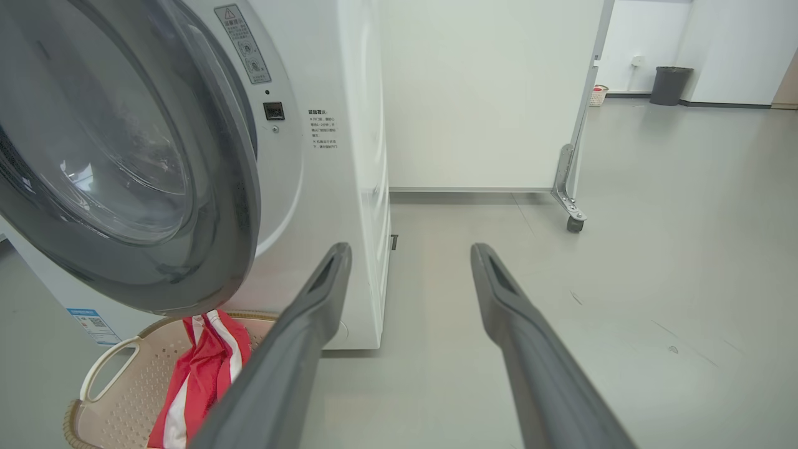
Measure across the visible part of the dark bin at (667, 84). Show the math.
True span ≈ 23.7 cm
Endpoints: (654, 82), (683, 88)
Span in the image = √((683 − 654)² + (88 − 82)²) = 30 px
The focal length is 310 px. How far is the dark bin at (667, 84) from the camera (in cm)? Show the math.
Depth = focal length × true span ÷ span in the image = 310 × 23.7 ÷ 30 = 244.9 cm
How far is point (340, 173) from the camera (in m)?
0.382
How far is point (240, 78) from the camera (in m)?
0.343
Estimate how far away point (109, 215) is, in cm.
41.9
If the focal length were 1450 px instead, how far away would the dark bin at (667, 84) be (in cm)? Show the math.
Depth = focal length × true span ÷ span in the image = 1450 × 23.7 ÷ 30 = 1145.5 cm
